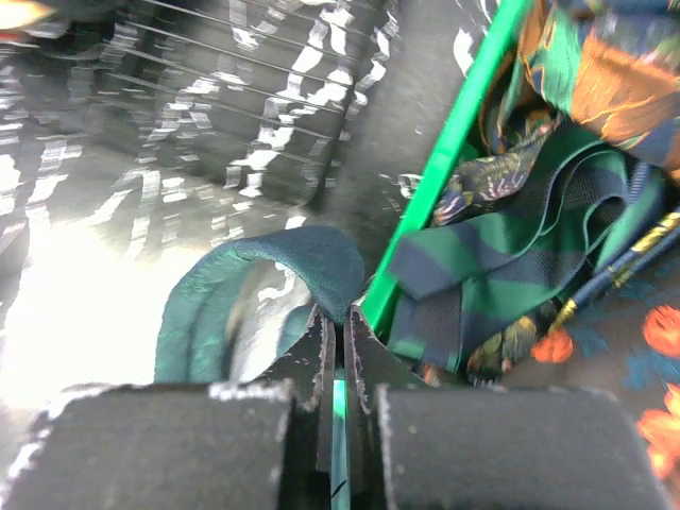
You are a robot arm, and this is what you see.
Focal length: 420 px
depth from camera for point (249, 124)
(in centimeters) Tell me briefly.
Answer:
Point (249, 124) sits 28.5cm from the camera.
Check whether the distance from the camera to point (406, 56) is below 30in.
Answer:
Yes.
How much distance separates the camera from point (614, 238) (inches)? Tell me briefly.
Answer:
Along the camera's viewing axis, point (614, 238) is 7.9in out.
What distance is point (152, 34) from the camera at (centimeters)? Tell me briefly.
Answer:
The depth of point (152, 34) is 29.0cm.
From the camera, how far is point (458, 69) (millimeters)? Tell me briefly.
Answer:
The z-distance from the camera to point (458, 69) is 277mm.
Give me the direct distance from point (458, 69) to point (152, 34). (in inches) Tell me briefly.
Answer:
The 3D distance between point (458, 69) and point (152, 34) comes to 8.4in.
